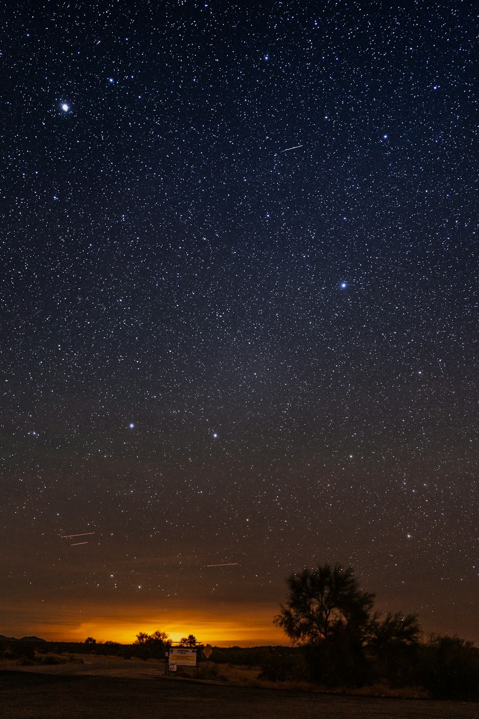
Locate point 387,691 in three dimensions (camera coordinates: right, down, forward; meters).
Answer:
(6.26, 14.01, 24.91)

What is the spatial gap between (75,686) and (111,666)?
19.8m

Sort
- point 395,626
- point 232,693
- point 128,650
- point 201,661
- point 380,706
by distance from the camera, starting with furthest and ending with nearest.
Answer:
point 128,650
point 201,661
point 395,626
point 232,693
point 380,706

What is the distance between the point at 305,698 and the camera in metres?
22.0

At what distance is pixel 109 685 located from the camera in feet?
77.7

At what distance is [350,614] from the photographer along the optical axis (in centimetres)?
2781

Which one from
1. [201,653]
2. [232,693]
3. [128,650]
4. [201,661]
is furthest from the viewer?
[128,650]

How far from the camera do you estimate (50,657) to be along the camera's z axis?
1876 inches

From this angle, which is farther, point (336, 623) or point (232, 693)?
point (336, 623)

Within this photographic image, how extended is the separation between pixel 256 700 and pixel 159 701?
3.77m

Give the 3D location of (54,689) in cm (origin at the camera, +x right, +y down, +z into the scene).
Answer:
(-654, 1165, 2083)

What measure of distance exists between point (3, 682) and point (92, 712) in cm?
1062

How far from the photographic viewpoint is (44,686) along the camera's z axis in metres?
22.3

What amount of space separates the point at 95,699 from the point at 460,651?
16558mm

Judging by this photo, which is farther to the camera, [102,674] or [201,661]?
[201,661]

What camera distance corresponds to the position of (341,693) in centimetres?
2473

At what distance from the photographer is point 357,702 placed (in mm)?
20453

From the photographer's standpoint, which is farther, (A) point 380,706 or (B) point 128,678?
(B) point 128,678

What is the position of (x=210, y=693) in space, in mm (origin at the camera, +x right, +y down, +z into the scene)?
(-1085, 12714, 22438)

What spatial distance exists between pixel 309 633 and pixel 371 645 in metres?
2.91

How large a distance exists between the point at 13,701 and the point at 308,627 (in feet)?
50.7

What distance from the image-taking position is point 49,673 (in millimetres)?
30172

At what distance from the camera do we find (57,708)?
49.9ft
